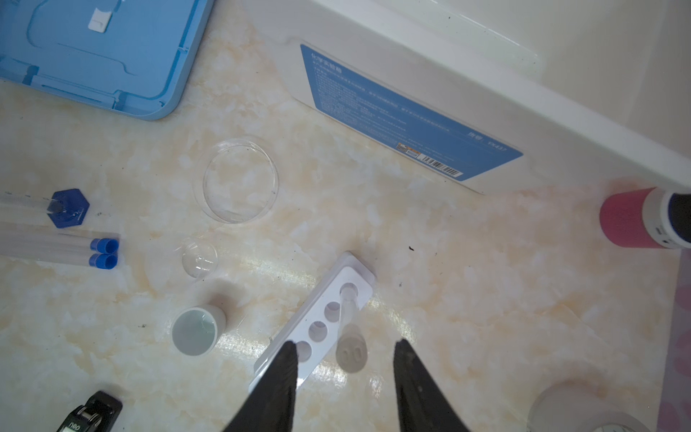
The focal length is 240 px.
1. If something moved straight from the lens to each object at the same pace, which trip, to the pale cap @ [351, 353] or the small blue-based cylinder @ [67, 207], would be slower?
the small blue-based cylinder
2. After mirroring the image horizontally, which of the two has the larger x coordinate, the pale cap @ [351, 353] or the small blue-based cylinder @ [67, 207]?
the small blue-based cylinder
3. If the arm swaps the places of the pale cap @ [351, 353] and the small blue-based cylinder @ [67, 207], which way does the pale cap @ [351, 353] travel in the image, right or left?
left
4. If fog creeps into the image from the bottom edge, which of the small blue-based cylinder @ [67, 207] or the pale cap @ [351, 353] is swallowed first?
the pale cap
